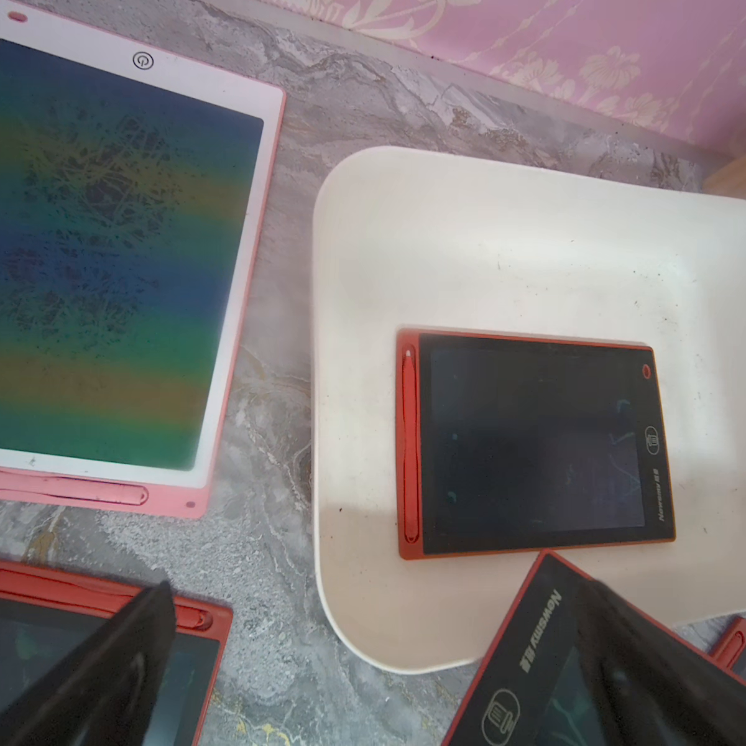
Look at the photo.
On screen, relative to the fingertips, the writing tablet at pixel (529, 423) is higher.
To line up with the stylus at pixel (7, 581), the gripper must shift left.
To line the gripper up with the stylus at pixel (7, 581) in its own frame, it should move 7.5 inches left and 4.1 inches down.
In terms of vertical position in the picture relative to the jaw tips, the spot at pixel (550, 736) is further down.
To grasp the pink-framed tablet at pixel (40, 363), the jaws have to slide left.
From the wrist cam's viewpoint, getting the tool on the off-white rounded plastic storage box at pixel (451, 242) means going up.
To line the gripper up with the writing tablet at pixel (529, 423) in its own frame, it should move 4.5 inches right and 3.3 inches down.
